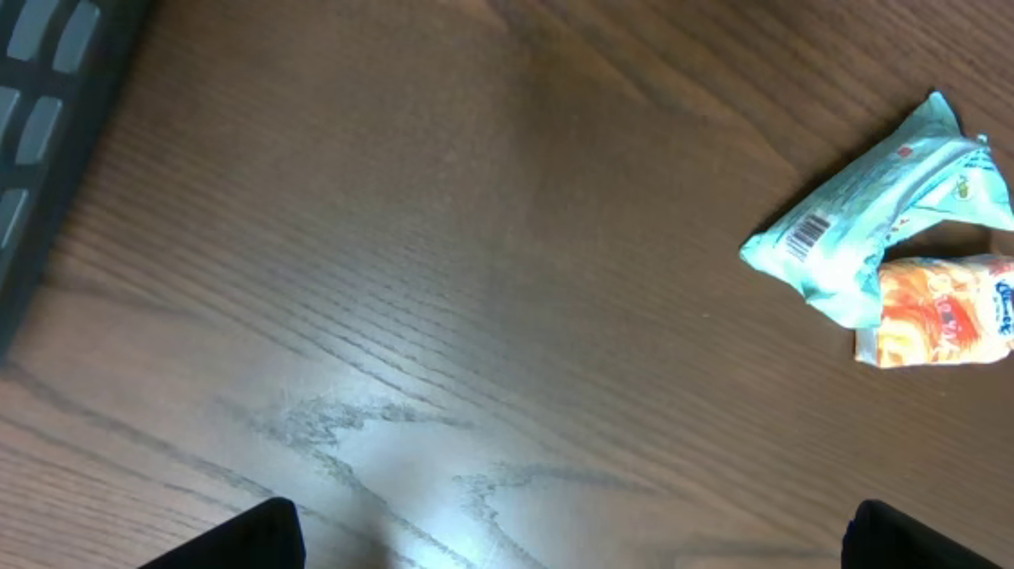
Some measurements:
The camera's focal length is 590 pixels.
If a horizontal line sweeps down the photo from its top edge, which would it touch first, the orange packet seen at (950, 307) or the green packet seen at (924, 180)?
the green packet
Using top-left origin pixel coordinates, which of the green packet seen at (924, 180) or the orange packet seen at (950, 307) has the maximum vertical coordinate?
the orange packet
